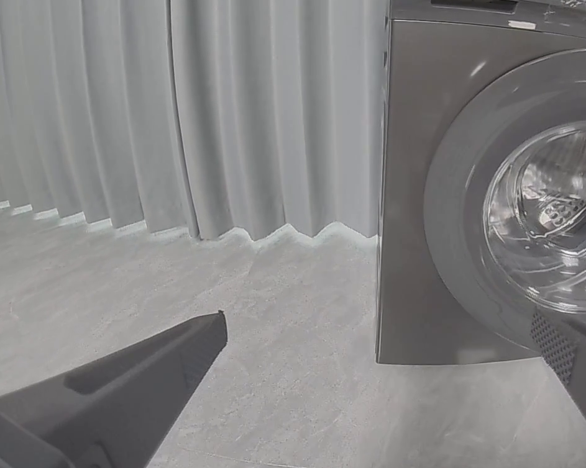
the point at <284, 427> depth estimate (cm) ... 65.0
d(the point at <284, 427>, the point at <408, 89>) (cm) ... 67.6
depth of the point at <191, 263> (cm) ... 114.2
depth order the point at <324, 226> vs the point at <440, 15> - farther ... point at <324, 226>
